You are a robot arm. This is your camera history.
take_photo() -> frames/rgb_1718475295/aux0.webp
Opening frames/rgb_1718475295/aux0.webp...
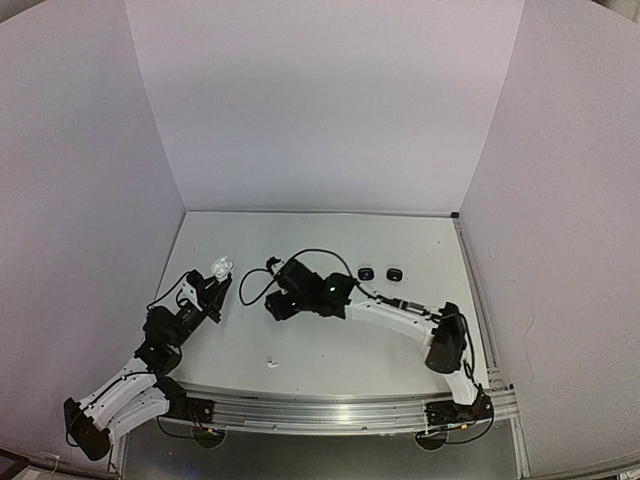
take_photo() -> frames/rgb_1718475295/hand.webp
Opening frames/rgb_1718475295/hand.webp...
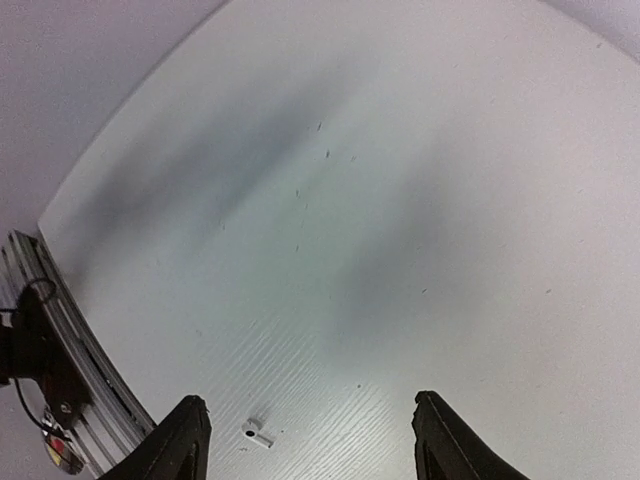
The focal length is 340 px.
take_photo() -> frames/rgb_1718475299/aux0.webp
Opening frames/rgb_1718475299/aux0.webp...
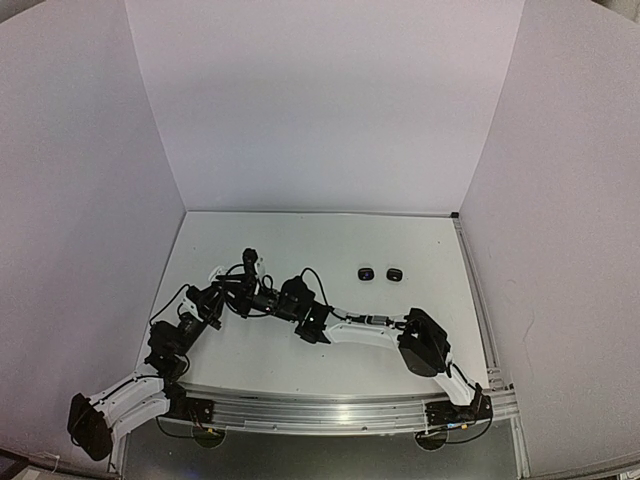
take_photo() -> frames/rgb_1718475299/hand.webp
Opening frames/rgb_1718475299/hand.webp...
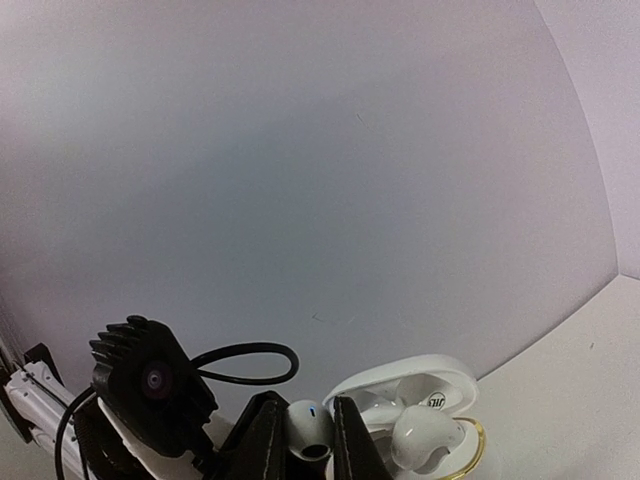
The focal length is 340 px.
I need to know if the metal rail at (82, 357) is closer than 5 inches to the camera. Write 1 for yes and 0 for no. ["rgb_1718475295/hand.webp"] 0
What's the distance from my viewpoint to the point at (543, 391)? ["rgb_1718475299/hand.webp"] approx. 15.0 inches
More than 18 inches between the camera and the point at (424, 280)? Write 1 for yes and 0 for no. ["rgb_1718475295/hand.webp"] 0
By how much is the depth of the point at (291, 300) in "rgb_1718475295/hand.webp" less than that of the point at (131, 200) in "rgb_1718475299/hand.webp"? 4.2 inches
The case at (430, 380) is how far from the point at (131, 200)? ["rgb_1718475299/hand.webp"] approx. 16.7 inches
